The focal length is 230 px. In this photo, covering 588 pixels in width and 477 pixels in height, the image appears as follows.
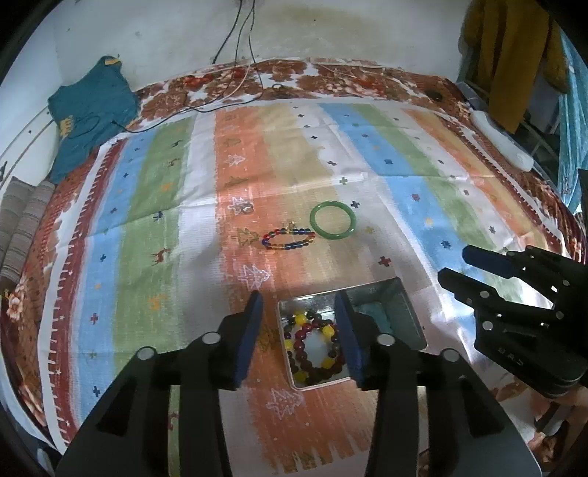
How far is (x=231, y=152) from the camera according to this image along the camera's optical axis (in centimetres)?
44.3

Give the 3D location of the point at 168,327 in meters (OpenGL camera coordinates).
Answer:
(-0.165, -0.108, -0.239)

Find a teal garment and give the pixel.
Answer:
(92, 109)

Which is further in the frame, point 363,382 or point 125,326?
point 125,326

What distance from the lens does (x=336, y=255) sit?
324 millimetres

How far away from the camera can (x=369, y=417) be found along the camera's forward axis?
0.608ft

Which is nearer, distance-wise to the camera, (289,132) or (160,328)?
(160,328)

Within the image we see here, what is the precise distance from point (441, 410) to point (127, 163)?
662mm

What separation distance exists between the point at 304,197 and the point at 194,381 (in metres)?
0.350

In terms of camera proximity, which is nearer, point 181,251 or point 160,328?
point 160,328

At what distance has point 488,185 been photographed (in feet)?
1.560

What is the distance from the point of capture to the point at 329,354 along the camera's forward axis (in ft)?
0.781

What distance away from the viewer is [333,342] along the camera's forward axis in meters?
0.247

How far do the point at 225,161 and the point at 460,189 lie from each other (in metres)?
0.550

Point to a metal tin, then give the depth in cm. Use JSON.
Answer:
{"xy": [402, 293], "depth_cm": 22.6}

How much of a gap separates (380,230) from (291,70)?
780 mm

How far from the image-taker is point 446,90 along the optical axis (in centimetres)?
75.9

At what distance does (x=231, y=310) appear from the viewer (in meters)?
0.257

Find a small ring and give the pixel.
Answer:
[247, 209]

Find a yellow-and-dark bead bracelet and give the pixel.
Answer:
[312,343]

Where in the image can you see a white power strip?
(504, 143)

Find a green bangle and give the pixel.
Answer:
(332, 221)

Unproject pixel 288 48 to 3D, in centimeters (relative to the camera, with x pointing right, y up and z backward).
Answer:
(-4.1, 83.6, -71.0)
